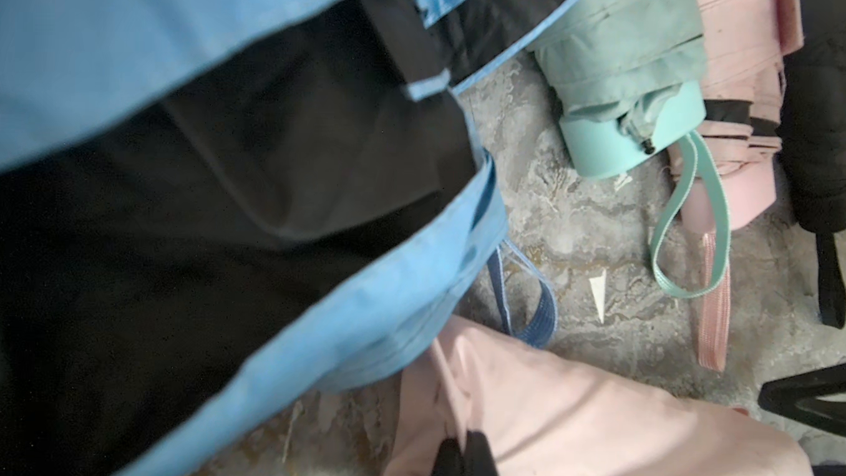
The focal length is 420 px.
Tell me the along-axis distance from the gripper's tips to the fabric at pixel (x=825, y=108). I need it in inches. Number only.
6
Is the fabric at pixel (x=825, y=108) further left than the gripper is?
Nope
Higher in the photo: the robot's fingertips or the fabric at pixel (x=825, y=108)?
The fabric at pixel (x=825, y=108)
